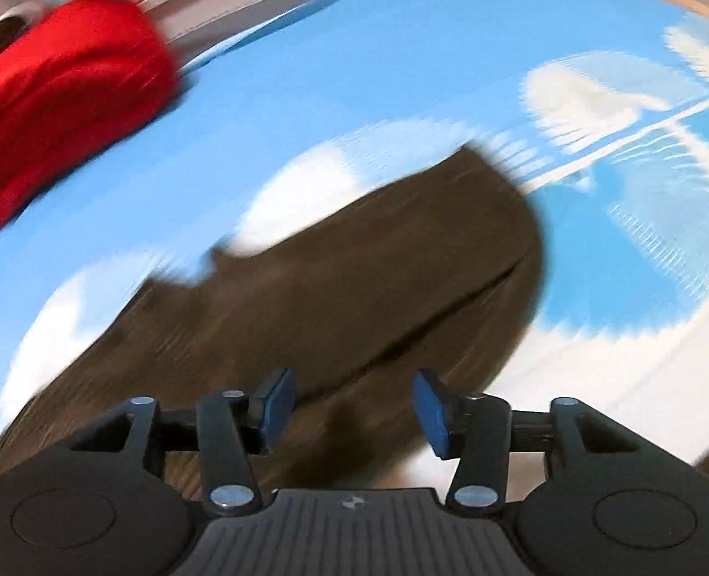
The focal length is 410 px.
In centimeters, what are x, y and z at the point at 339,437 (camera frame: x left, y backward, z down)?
(0.8, -21.6, 8.1)

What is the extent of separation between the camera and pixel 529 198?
279 mm

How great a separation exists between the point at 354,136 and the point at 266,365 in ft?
0.783

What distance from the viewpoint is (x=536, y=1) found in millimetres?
502

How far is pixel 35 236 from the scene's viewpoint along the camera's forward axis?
48.1 centimetres

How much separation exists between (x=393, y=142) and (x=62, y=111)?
506 mm

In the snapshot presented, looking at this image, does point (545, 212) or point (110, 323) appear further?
point (110, 323)

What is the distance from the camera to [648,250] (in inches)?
8.96

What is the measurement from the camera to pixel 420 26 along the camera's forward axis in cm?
51.1

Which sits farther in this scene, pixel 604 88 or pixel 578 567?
pixel 604 88

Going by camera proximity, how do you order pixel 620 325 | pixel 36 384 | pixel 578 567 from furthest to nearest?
pixel 36 384 > pixel 620 325 > pixel 578 567

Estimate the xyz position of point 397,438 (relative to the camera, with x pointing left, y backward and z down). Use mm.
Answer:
(-23, -209, 80)

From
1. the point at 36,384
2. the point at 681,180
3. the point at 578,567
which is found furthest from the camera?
the point at 36,384

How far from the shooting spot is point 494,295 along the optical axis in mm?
243

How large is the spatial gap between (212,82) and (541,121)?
516 mm

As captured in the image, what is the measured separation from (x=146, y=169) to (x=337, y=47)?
1.055 feet

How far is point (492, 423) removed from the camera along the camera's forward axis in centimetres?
8.2

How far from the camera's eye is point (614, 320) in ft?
0.691

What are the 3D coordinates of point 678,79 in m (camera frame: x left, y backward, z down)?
(-0.375, -0.320, -0.238)

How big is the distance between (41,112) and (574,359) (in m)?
0.706

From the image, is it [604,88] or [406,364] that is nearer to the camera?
[406,364]

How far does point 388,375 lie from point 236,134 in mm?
356

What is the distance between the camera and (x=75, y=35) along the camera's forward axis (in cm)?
44.0
